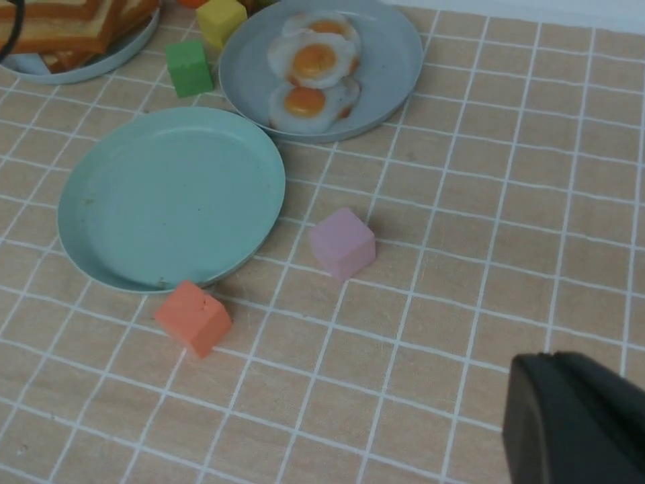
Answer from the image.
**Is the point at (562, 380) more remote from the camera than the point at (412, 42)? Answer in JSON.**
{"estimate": false}

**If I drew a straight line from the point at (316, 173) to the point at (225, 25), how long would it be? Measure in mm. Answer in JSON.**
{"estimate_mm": 195}

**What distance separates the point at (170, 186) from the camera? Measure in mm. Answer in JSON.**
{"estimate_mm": 536}

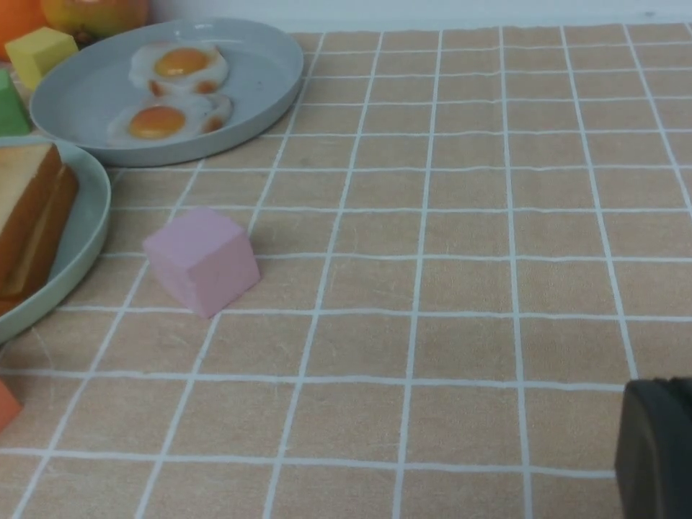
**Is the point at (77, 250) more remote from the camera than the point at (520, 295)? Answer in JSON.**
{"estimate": true}

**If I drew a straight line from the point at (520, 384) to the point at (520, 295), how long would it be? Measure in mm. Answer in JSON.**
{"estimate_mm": 56}

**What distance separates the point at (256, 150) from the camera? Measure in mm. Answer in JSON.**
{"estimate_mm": 456}

